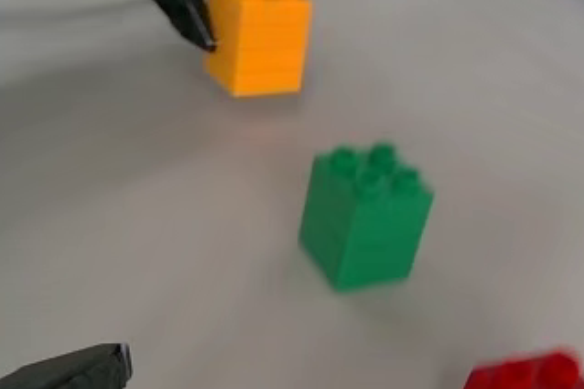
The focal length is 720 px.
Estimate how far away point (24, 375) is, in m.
0.082
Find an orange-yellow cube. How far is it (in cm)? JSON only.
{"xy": [260, 13], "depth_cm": 31.2}
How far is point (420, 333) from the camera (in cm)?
25.5
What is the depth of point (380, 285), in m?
0.270
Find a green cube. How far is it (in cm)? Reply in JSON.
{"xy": [365, 210], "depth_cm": 24.1}
